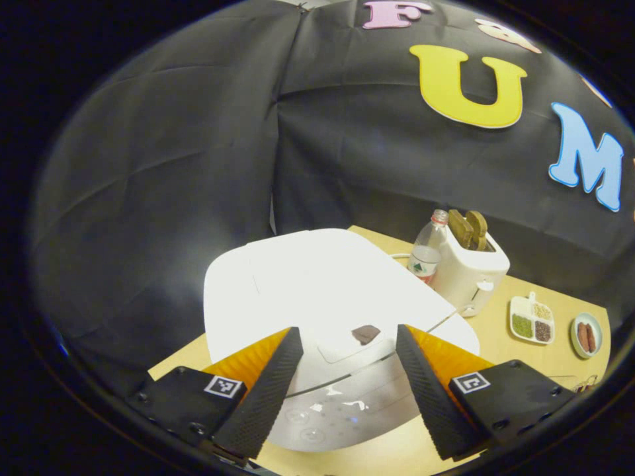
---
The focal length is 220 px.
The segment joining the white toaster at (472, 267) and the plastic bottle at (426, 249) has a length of 9.8 centimeters.
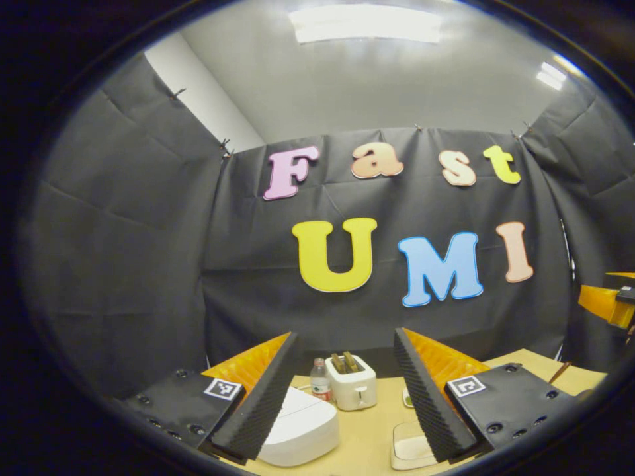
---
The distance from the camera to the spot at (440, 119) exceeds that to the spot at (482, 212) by 102.5 centimeters.
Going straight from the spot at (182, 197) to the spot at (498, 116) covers 297.4 centimeters.
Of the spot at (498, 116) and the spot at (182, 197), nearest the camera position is the spot at (182, 197).
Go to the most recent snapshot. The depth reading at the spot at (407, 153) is 92.9 centimeters.
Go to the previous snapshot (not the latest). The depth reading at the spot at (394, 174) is 56.0 centimeters.
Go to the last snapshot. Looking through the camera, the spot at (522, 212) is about 66.0 centimeters away.
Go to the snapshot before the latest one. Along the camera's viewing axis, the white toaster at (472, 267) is 28.4 centimeters out.
